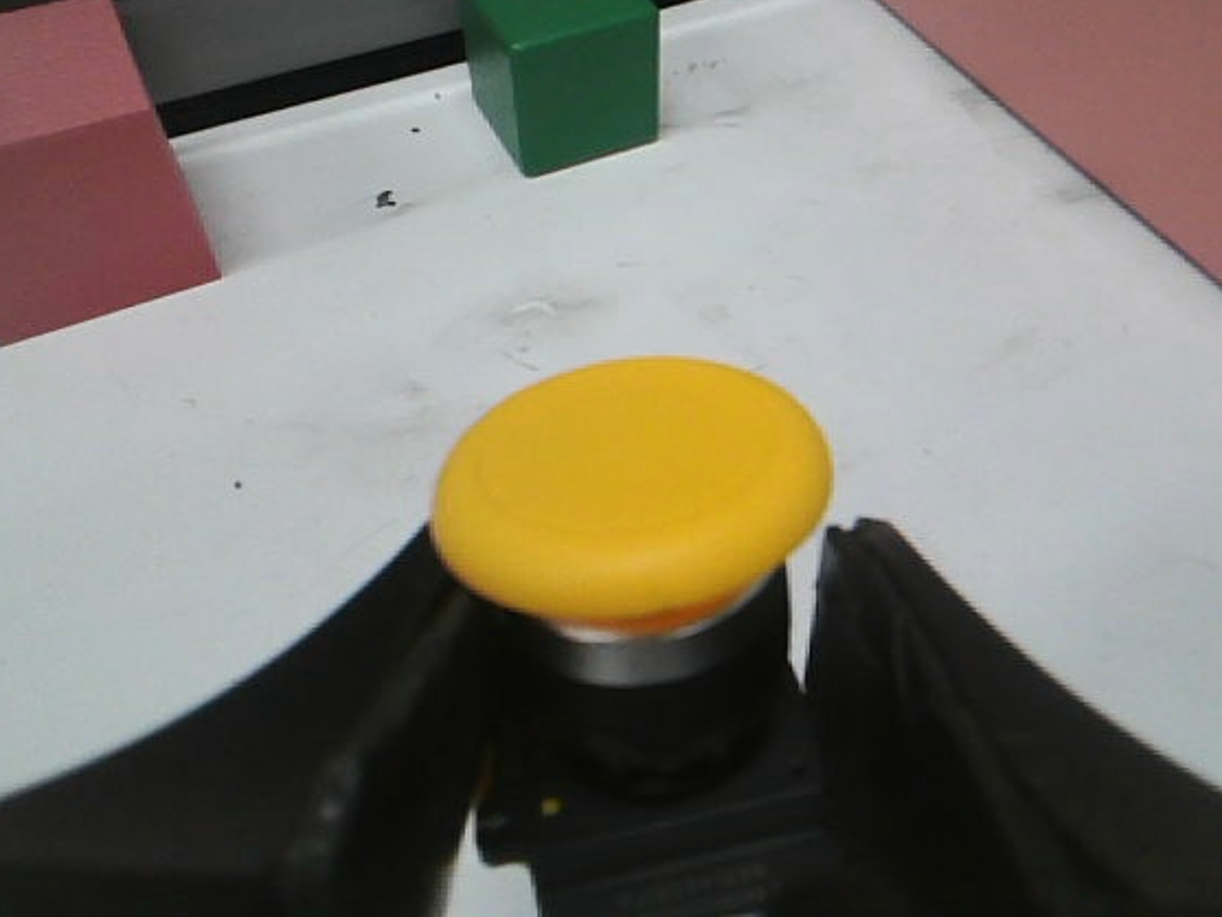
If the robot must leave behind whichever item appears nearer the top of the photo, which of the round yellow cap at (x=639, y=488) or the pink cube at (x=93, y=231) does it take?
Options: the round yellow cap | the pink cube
the round yellow cap
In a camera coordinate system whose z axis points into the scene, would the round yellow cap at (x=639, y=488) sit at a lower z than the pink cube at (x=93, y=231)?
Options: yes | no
yes
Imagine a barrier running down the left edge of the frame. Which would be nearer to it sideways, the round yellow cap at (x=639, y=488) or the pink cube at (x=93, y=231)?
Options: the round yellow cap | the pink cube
the pink cube
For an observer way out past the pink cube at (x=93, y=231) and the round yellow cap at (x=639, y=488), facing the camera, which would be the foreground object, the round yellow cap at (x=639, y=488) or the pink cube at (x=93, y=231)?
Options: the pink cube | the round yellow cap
the pink cube
